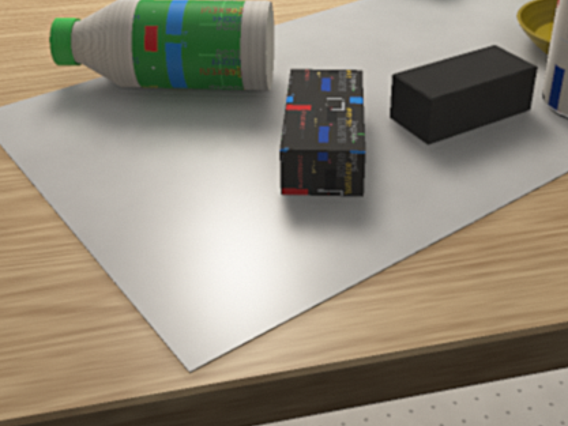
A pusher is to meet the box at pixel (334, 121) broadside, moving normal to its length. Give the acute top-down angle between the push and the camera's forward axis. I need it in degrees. 86
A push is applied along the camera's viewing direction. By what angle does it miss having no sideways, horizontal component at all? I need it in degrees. 54
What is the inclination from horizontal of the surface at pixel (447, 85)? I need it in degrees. 1
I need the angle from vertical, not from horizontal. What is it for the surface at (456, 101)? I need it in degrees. 0
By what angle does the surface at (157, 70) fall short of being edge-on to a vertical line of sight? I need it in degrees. 11
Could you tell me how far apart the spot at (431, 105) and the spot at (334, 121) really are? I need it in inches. 2
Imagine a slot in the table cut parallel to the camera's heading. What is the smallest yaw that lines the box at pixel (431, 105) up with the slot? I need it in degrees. 61
